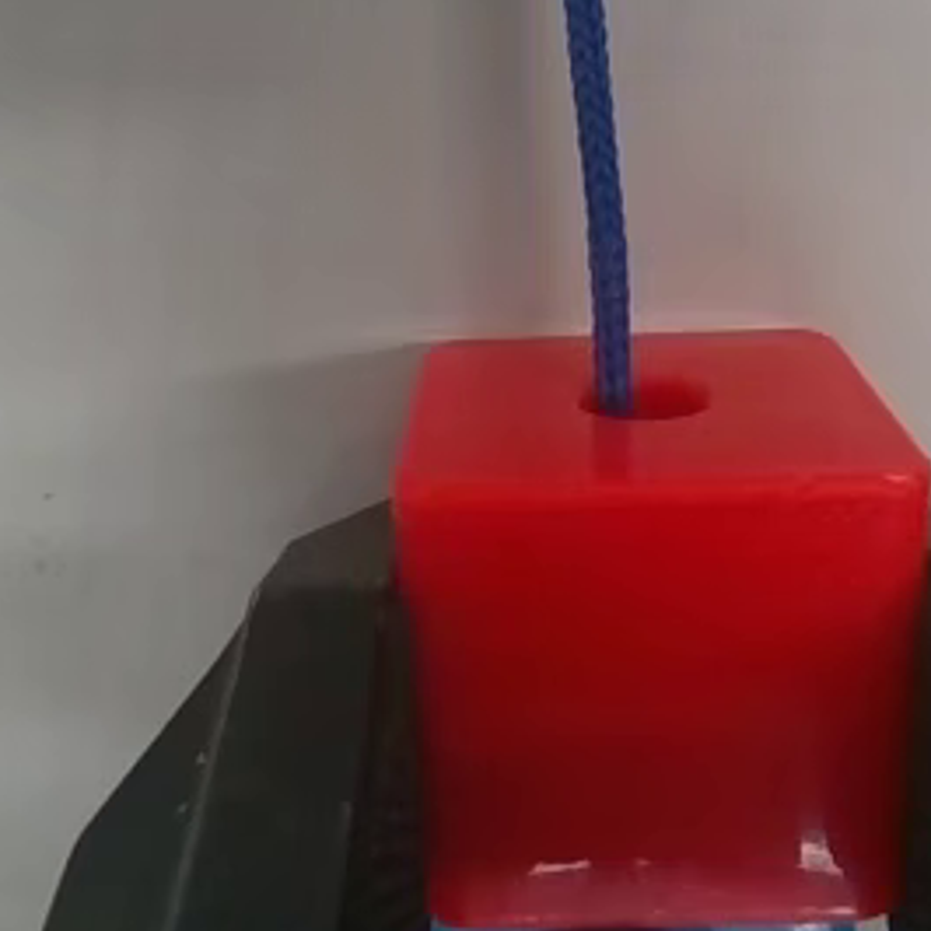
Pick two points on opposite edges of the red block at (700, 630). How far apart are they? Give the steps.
Actual size ≈ 2.8 cm
Edge pixels: (414, 630), (911, 630)
Apparent size = 911 − 414 = 497 px
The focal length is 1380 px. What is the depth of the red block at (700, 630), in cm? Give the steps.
Depth = focal length × actual size / apparent size = 1380 × 2.8 / 497 = 7.8 cm
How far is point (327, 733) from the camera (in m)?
0.067
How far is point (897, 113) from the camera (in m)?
0.092
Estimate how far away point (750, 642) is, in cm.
7.6
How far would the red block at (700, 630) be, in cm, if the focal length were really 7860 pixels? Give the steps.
Depth = focal length × actual size / apparent size = 7860 × 2.8 / 497 = 44.3 cm
